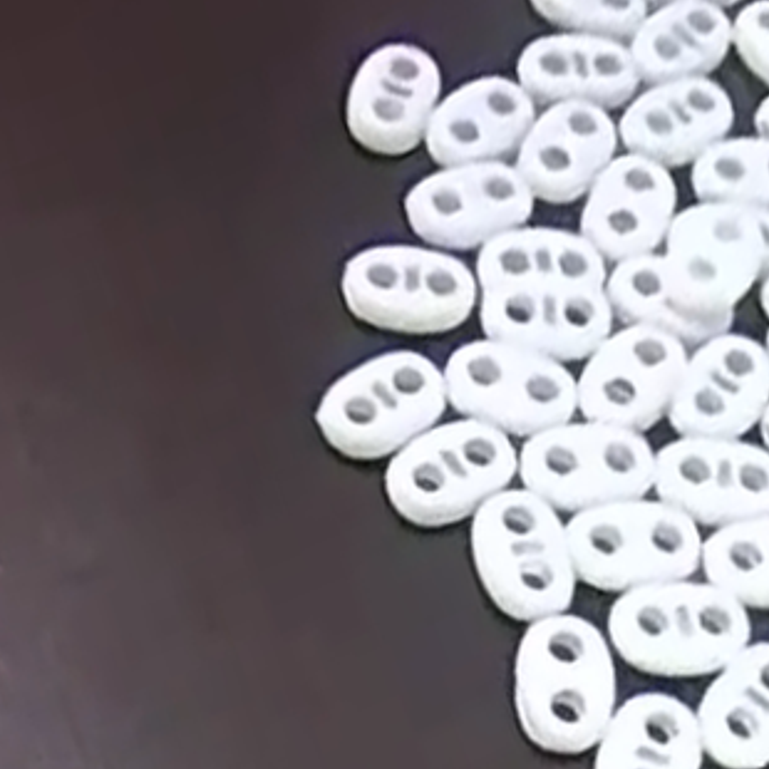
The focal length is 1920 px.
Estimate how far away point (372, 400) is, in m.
0.314
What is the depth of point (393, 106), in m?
0.340
